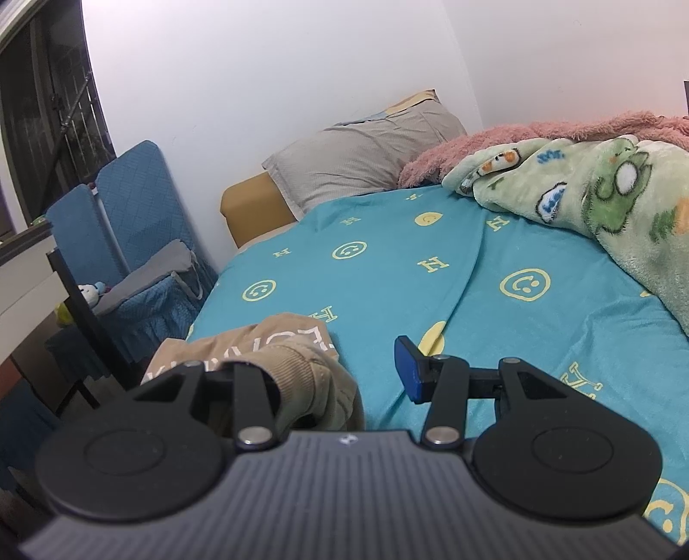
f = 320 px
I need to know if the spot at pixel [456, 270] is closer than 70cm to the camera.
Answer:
Yes
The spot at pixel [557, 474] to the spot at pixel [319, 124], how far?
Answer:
123.7cm
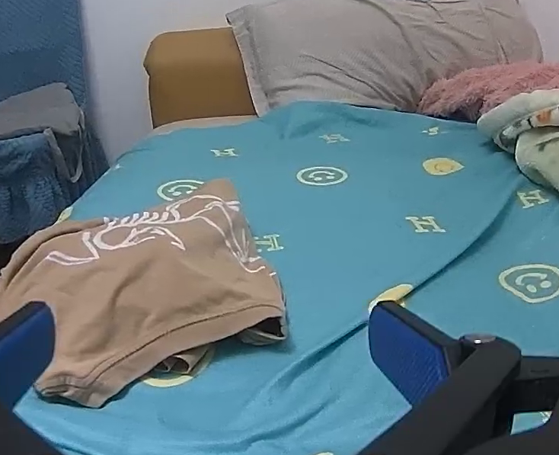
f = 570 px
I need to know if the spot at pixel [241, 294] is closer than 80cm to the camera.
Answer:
Yes
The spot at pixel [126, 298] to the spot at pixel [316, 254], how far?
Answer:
22.7cm
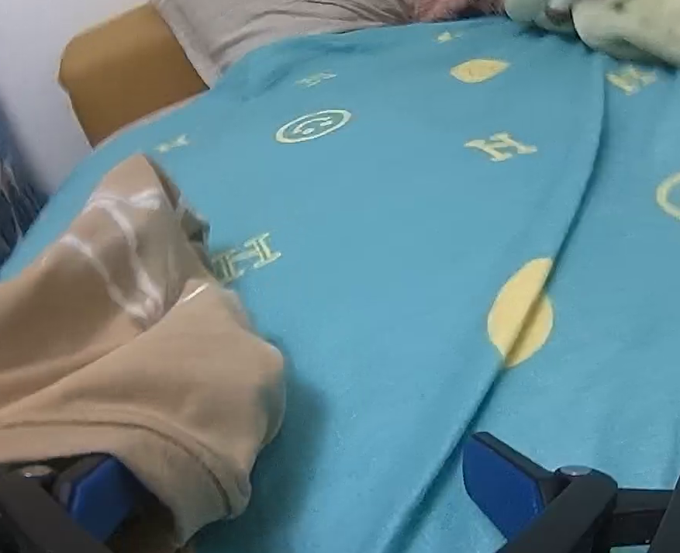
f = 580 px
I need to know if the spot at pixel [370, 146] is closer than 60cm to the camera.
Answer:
Yes
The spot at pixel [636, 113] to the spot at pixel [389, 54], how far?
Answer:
38.8cm
